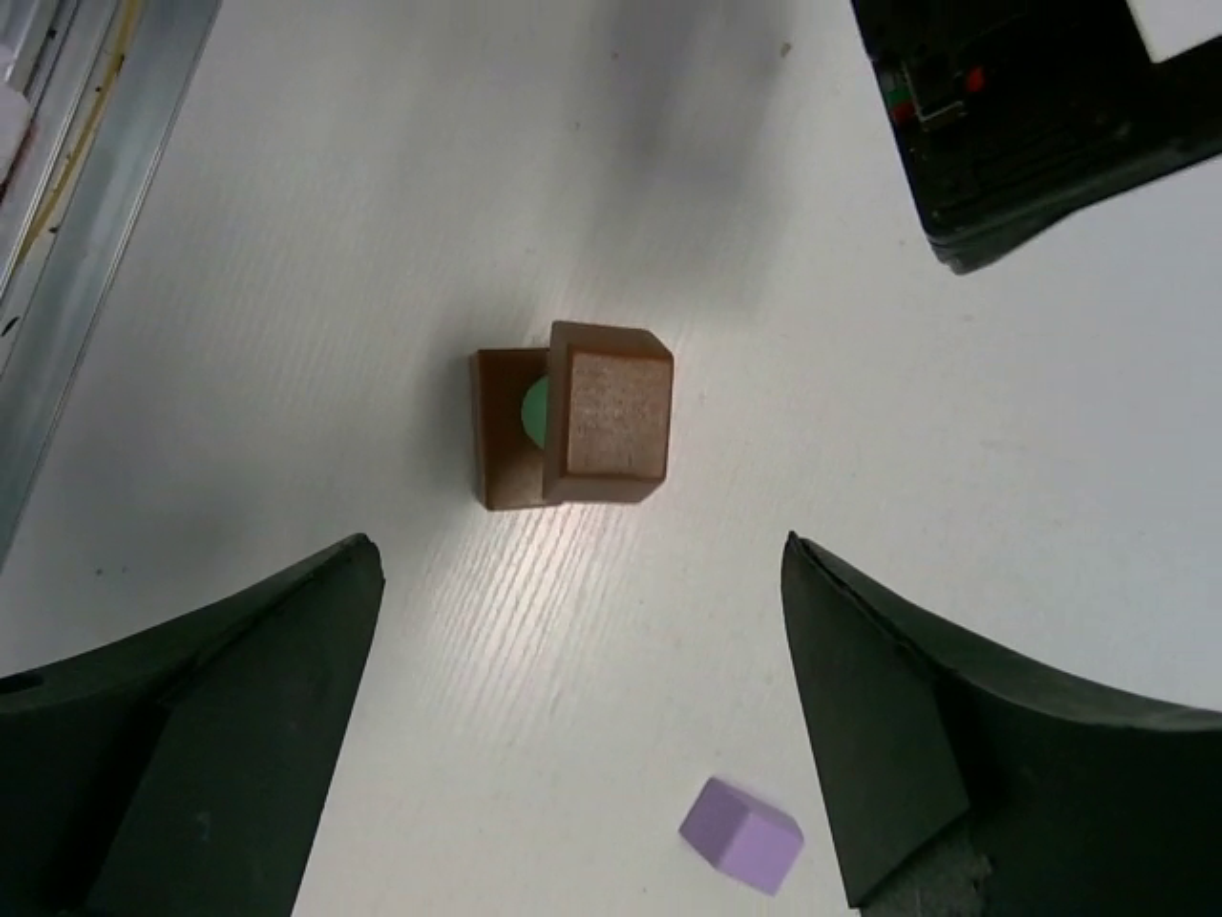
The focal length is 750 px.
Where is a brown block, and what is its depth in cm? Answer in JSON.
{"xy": [608, 373], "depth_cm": 19.5}
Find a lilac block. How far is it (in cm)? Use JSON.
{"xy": [745, 835], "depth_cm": 32.4}
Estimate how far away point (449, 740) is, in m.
0.309
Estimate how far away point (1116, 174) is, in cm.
15.4
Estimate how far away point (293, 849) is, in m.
0.110
